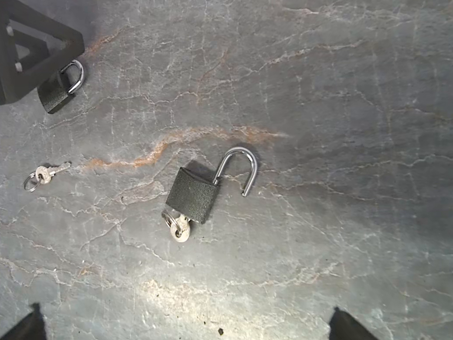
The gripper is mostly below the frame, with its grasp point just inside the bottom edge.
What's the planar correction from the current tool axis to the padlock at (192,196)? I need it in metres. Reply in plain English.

To line the gripper up with the padlock at (192,196) in its own frame, it should move 0.006 m right and 0.029 m down.

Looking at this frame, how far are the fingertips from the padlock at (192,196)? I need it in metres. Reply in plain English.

The gap between the jaw tips and the padlock at (192,196) is about 0.119 m.

